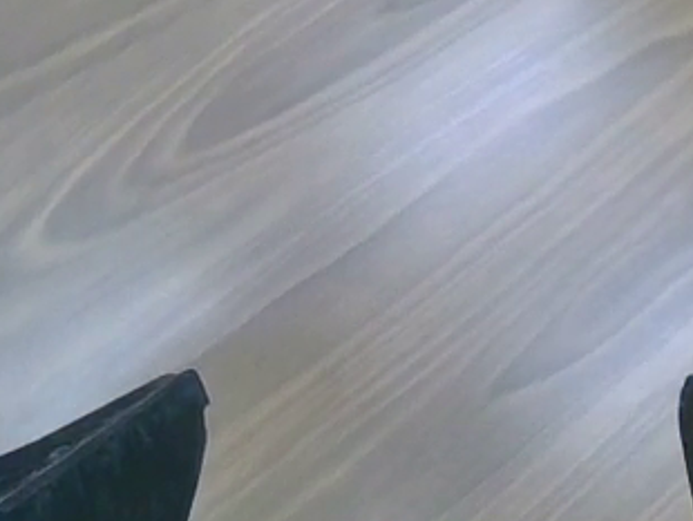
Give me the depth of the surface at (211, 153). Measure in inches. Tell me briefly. I'd say 13.2 inches.
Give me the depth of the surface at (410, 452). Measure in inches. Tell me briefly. I'd say 13.1 inches.
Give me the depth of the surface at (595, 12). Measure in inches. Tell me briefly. I'd say 14.3 inches.
